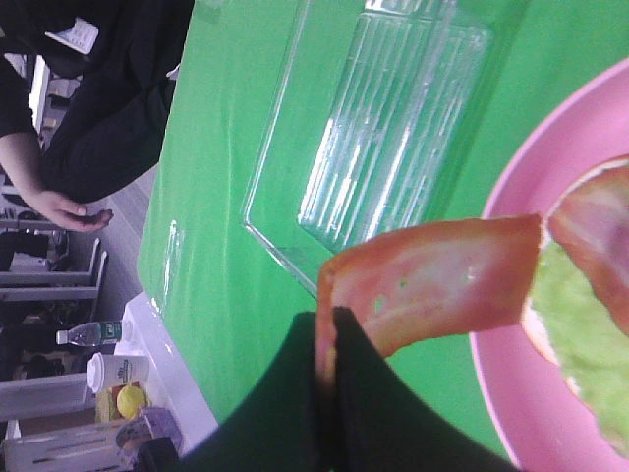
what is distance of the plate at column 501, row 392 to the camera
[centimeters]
Roughly 21.9cm.
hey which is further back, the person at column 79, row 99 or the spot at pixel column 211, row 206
The person at column 79, row 99 is the farther one.
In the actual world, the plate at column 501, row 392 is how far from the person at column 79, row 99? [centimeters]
That's roughly 107.0cm.
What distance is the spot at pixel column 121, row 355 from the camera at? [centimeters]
Roughly 119.1cm from the viewpoint.
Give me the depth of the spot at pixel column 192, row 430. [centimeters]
Approximately 101.4cm.
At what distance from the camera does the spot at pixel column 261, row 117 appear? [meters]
About 0.459m from the camera.
